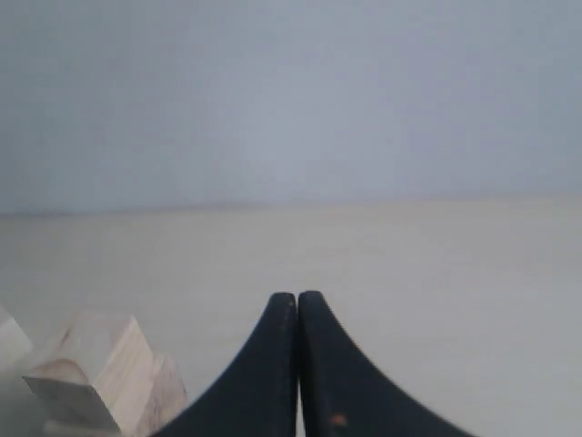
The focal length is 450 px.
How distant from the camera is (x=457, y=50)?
1.629ft

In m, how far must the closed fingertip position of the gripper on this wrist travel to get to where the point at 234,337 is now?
0.40

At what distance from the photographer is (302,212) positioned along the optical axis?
65.7 centimetres

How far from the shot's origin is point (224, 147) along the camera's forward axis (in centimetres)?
60.4

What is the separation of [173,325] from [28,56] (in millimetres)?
365

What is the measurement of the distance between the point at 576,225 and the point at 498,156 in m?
0.13

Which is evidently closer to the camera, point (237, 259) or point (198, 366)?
point (198, 366)

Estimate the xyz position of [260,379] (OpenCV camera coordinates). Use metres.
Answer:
(-0.005, 0.030, 0.077)

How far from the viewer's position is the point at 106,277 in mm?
596

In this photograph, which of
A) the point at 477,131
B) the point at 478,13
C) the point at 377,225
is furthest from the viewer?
the point at 377,225

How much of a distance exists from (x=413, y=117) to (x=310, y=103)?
128mm

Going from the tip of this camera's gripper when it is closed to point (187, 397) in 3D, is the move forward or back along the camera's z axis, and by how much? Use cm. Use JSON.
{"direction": "forward", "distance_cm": 30.6}

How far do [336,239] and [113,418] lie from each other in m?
0.35

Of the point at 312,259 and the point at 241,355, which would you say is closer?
the point at 241,355

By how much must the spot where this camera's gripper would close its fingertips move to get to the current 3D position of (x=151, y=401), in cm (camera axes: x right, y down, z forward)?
(-11.2, 12.6, 24.3)

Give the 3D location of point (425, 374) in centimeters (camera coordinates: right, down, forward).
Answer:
(13.2, 16.9, 44.0)

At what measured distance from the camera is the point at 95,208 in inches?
27.41

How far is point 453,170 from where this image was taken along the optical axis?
0.60 metres

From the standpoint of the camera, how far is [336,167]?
61.1cm

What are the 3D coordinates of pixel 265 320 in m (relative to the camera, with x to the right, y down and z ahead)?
(-0.005, 0.026, 0.100)

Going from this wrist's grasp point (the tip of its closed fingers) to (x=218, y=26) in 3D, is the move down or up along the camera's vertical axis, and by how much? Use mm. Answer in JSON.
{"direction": "up", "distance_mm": 227}

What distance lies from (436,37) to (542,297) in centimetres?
30.5

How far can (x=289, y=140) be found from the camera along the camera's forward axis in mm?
589

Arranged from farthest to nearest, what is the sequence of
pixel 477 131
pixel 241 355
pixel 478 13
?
pixel 477 131
pixel 478 13
pixel 241 355

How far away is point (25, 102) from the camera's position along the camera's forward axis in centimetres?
58.4

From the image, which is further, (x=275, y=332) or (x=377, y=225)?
(x=377, y=225)

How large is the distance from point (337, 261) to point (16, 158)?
477mm
